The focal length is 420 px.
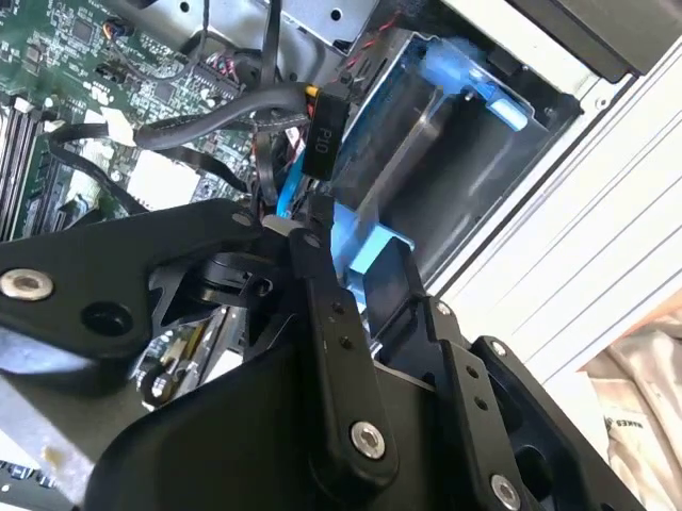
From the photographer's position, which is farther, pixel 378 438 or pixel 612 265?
pixel 612 265

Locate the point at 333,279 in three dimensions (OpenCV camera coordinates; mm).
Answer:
(-2, 6, 100)

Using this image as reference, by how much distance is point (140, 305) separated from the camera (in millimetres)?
69

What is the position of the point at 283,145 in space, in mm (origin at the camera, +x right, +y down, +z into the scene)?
(-36, -70, 268)

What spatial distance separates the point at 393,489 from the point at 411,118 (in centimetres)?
14.1

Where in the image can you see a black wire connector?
(321, 132)

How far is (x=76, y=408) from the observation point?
61 mm

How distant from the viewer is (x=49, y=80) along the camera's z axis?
0.29m

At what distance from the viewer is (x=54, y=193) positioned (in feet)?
1.07

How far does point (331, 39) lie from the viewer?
20.3 centimetres

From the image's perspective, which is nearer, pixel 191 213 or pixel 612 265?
pixel 191 213

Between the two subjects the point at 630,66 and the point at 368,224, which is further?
the point at 368,224

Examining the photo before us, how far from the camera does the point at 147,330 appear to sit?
66mm

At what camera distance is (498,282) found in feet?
1.28

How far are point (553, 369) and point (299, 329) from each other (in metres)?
0.45

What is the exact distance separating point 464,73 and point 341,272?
10.2 centimetres

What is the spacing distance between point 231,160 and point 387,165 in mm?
168

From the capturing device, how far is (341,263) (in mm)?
205

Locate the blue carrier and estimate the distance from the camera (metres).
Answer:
(458, 69), 0.156 metres
